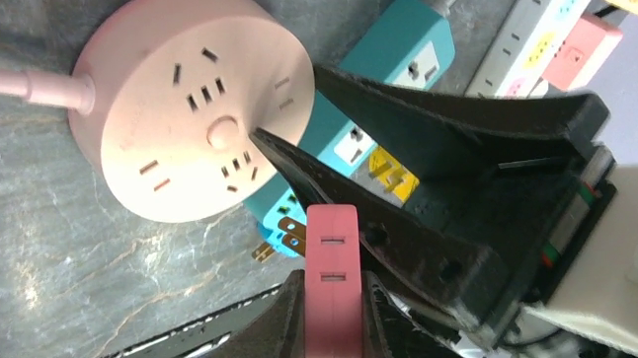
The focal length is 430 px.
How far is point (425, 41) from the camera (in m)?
0.23
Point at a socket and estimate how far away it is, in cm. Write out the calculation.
Location: (183, 100)
Edges: (96, 167), (284, 28)
Apparent span = √((284 - 96)² + (167 - 28)²) = 234 px
Actual span ≈ 8.7 cm
Depth = focal length · actual span / apparent span = 430 · 8.7 / 234 = 16.0 cm
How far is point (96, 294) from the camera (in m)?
0.24
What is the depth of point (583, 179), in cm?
13.6
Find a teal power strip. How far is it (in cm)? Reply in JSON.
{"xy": [401, 55], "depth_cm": 23.4}
